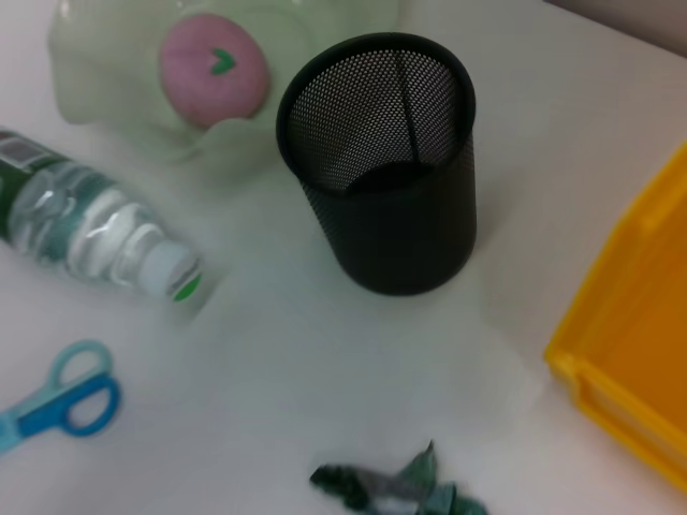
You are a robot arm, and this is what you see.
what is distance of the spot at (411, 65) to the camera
291 millimeters
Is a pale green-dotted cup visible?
no
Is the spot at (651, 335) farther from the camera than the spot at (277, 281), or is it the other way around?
the spot at (277, 281)
